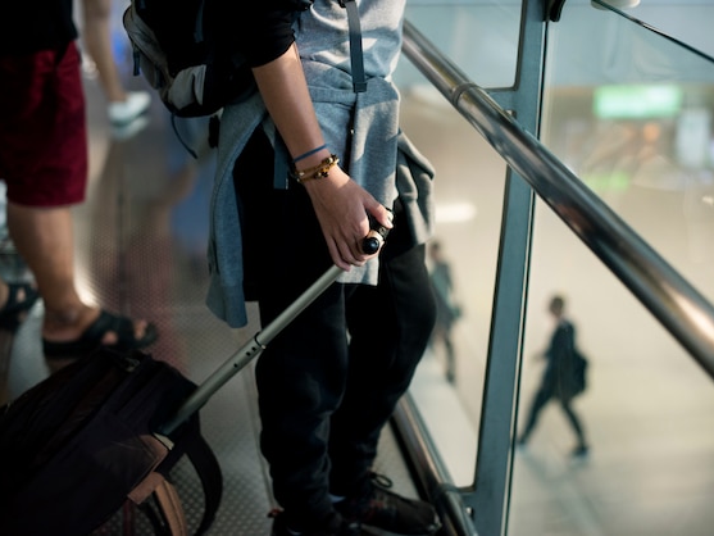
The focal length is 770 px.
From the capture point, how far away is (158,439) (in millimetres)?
1364

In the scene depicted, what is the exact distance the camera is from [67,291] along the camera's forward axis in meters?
2.24

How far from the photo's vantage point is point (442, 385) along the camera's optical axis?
97.0 inches

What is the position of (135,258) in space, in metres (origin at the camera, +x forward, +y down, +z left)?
(2.82, -0.03, 0.81)

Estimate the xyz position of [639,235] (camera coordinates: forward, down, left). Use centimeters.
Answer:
(82, -4, -30)

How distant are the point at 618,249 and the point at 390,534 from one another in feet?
3.59

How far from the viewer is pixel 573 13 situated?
1379 mm

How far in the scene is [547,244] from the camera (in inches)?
130

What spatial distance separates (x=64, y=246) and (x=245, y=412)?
2.33 ft

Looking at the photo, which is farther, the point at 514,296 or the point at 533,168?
the point at 514,296

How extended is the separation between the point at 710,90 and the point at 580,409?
0.85 meters

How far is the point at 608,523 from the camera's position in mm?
2012

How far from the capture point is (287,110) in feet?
3.60

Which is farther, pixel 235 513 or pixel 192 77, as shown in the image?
pixel 235 513

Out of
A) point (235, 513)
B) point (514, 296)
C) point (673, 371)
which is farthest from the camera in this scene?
point (673, 371)

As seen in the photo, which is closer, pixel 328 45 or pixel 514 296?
pixel 328 45

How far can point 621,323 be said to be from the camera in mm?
6675

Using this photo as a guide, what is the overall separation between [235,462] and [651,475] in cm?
236

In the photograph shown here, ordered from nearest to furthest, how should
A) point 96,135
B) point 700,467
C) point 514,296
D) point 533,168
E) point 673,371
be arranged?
1. point 533,168
2. point 514,296
3. point 700,467
4. point 96,135
5. point 673,371

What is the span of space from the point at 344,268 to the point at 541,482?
100cm

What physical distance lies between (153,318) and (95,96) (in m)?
2.52

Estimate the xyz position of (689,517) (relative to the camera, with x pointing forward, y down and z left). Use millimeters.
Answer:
(2405, 781, -1041)

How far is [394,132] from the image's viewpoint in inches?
47.6
